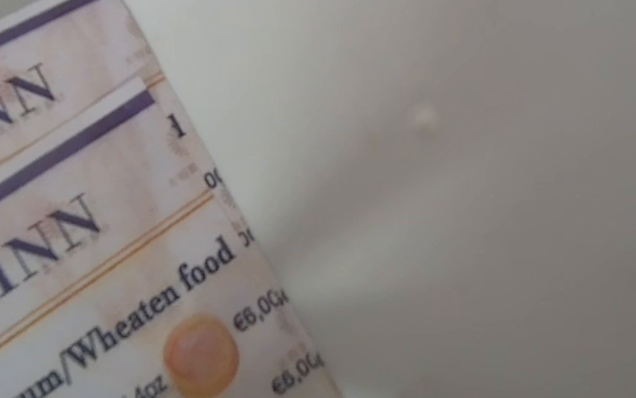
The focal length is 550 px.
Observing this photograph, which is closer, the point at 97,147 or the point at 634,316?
the point at 634,316

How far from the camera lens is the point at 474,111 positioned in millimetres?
85

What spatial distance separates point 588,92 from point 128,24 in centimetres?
8.4

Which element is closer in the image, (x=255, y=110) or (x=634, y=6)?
(x=634, y=6)

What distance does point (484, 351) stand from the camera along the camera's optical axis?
0.092 metres

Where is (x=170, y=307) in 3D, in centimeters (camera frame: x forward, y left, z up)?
(10.2, 2.8, -1.8)

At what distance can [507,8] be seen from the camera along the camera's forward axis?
0.079 meters

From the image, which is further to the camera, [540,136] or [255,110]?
[255,110]

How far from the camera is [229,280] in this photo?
0.342 ft

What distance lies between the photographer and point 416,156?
3.58 inches

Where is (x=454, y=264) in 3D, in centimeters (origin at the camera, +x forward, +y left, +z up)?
(9.2, -2.1, -0.9)

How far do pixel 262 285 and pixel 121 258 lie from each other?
27mm

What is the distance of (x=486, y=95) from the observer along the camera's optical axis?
84mm

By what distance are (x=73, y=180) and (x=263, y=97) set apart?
38 millimetres

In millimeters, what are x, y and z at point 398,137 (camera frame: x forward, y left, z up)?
(92, -13, 10)

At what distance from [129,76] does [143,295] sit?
0.130 feet

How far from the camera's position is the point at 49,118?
0.100 m

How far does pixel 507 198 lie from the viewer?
0.282ft

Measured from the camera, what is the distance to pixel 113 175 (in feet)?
0.334

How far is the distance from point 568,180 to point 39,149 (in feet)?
0.293
